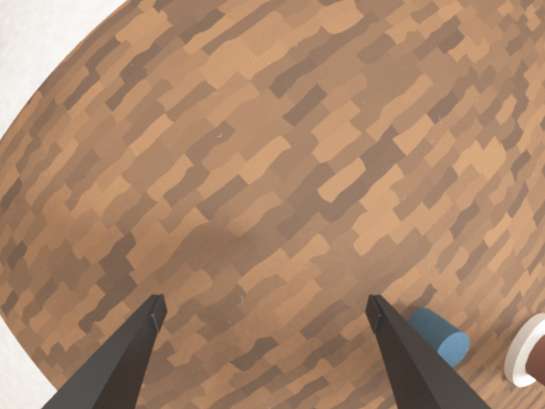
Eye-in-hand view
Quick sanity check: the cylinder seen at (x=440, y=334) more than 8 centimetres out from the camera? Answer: yes
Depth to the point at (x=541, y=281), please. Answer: roughly 22.4 centimetres
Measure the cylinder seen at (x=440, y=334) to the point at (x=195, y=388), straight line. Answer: roughly 20.6 centimetres
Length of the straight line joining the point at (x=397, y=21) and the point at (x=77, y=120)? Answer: roughly 29.8 centimetres
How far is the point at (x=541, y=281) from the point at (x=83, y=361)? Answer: roughly 48.8 centimetres
